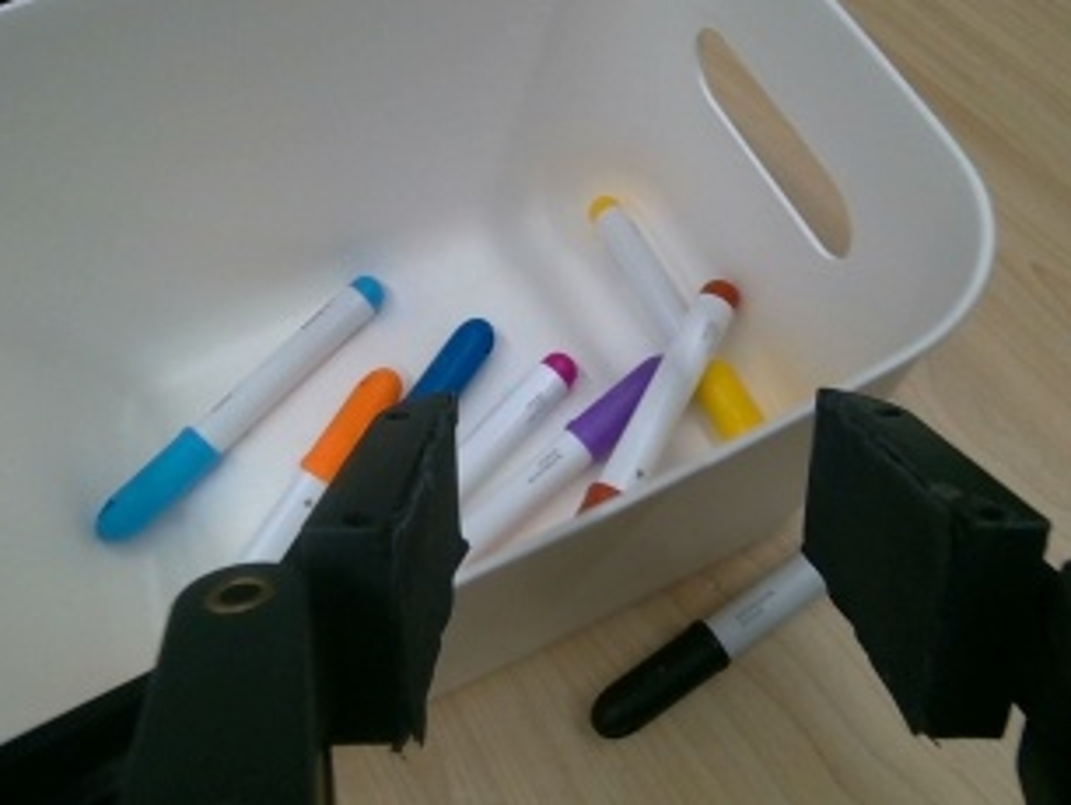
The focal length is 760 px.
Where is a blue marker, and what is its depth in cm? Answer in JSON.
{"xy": [187, 460], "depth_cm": 27.5}
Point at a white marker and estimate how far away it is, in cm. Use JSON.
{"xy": [540, 386], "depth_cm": 28.4}
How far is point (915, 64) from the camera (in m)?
0.351
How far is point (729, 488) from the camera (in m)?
0.145
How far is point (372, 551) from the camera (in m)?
0.071
